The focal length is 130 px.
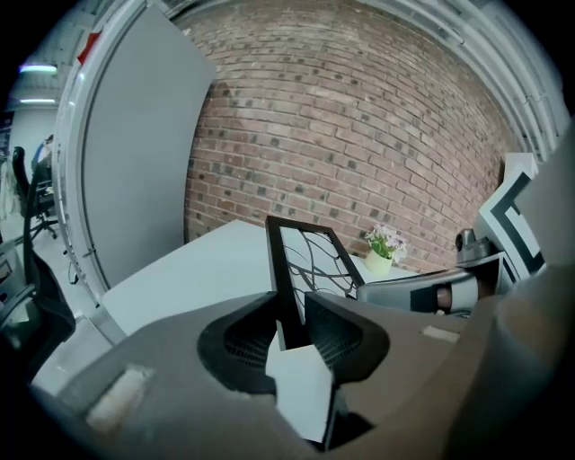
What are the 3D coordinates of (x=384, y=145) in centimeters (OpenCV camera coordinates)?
(42.6, -37.1, 48.5)

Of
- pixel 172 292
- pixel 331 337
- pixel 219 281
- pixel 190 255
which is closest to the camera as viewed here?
pixel 331 337

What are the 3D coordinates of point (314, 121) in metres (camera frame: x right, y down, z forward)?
(0.108, -0.461, 0.495)

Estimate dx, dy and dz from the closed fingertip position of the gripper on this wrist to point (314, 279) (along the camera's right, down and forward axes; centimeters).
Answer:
(1.7, -0.2, 1.7)

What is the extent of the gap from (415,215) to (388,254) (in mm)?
326

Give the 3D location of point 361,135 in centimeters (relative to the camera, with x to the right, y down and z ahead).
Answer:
(31.5, -40.8, 48.7)

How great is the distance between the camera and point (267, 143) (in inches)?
21.51

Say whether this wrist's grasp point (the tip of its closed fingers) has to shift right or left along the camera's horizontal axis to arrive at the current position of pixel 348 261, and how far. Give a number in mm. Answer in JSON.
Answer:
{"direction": "right", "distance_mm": 62}

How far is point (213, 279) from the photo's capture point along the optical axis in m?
0.272

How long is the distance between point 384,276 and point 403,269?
0.305 metres

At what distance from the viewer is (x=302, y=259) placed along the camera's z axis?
13.8 centimetres

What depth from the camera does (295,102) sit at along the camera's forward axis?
18.72 inches

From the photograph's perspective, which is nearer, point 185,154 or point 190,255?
point 190,255

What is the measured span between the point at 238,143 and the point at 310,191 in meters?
0.413

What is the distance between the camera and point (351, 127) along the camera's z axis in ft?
1.581

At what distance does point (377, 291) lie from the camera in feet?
0.335

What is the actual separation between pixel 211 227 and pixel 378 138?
3.152ft

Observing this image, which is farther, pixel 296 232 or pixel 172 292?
pixel 172 292

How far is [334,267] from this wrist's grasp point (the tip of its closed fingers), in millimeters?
55

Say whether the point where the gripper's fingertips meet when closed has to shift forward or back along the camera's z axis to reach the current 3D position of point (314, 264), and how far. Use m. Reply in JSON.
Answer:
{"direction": "forward", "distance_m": 0.028}

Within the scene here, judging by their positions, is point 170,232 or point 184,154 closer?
point 184,154

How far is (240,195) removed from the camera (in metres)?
0.632

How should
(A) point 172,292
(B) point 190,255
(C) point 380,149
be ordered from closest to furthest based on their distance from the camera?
1. (A) point 172,292
2. (B) point 190,255
3. (C) point 380,149

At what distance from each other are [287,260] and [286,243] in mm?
20

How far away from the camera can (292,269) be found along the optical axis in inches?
4.96

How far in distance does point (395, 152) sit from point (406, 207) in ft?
0.889

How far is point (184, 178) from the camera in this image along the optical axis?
557 mm
